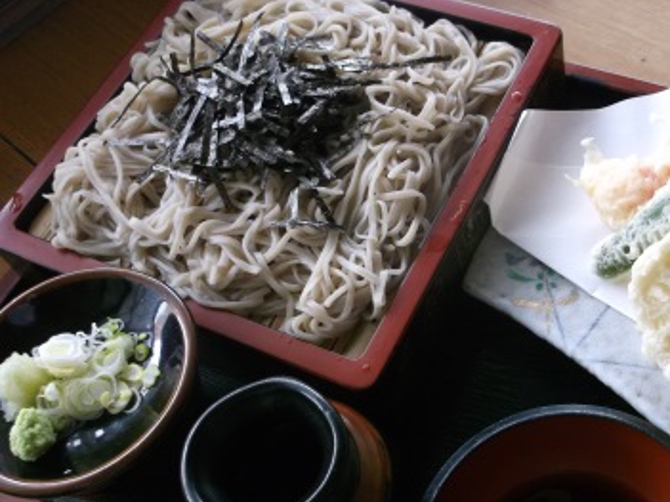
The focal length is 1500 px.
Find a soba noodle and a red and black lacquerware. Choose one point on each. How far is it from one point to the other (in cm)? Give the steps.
Soba noodle: pixel (249, 230), depth ≈ 63.7 cm
Red and black lacquerware: pixel (285, 493), depth ≈ 55.7 cm
Offset across the image ≈ 10.4 cm
Depth offset = 63.7 - 55.7 = 8.0 cm
Total distance = sqrt(offset across the image^2 + depth offset^2) = sqrt(10.4^2 + 8.0^2) = 13.1 cm
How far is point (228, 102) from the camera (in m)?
0.650
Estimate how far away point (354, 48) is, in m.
0.685
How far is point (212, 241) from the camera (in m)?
0.637
